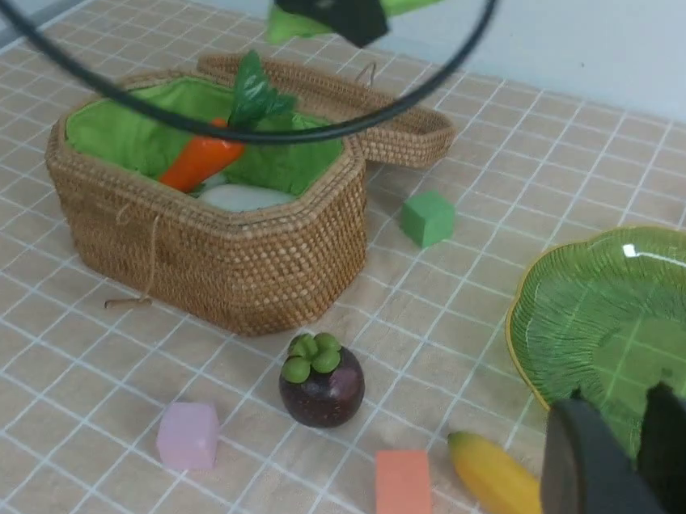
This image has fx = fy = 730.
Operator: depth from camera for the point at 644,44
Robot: 81.1 cm
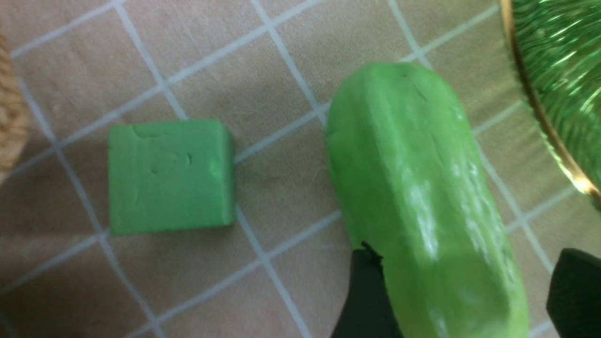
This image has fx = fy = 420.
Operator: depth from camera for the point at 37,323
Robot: 17.3 cm
